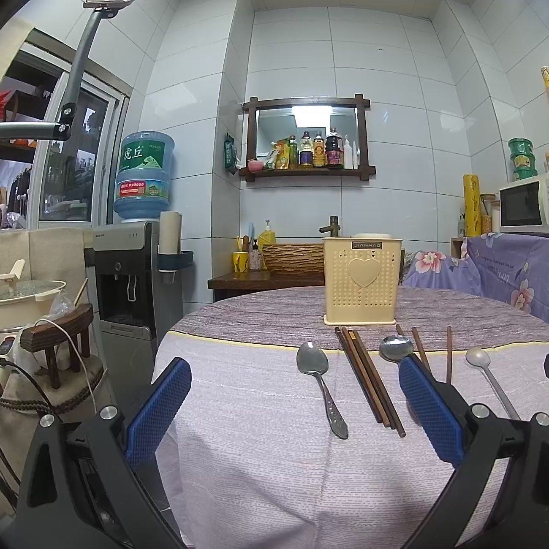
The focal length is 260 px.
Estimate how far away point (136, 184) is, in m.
0.86
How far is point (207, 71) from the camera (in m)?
0.97
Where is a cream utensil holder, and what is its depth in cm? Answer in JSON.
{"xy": [361, 267], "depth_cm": 43.7}
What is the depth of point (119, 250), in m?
0.85
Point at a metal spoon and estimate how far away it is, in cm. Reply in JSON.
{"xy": [311, 361], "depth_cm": 29.5}
